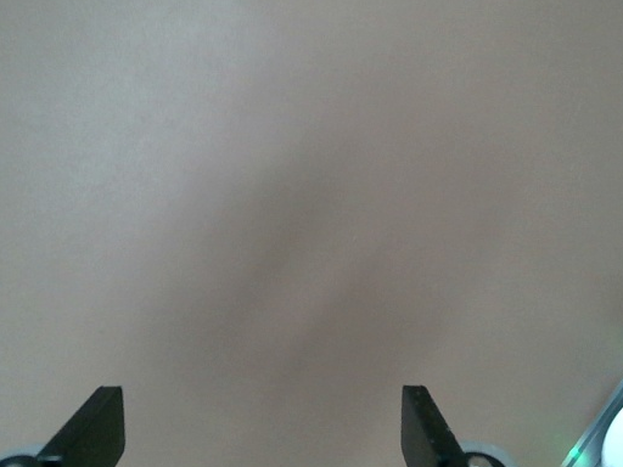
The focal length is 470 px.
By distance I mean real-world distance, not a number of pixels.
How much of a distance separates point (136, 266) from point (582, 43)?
509mm

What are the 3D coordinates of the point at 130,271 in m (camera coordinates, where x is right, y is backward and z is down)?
(-0.166, -0.427, 0.035)

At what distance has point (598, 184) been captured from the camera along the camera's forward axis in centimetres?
53.7

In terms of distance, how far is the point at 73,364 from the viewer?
1.410 ft

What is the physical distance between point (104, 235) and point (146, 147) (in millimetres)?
88

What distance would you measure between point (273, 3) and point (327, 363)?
35.4 centimetres

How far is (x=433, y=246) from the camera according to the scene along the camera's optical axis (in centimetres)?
50.0

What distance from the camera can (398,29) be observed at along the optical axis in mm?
448

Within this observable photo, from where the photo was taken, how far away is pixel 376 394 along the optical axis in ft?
1.689

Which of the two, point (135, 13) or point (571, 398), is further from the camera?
point (571, 398)

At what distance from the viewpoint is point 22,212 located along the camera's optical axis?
0.395 meters

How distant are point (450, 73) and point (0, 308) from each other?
476 millimetres

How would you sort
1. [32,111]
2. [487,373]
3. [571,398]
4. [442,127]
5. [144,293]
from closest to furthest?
[32,111] → [144,293] → [442,127] → [487,373] → [571,398]

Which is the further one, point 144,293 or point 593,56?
point 593,56

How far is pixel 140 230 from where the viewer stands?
1.387ft

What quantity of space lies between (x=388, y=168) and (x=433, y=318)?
6.71 inches

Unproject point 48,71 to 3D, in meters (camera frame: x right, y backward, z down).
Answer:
(-0.221, -0.380, -0.136)

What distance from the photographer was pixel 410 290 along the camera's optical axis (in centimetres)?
50.2

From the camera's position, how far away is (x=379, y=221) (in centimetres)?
47.9

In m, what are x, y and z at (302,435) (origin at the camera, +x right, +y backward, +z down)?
(-0.010, -0.502, 0.213)

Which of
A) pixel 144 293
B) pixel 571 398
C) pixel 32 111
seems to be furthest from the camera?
pixel 571 398

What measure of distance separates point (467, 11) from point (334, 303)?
320 millimetres
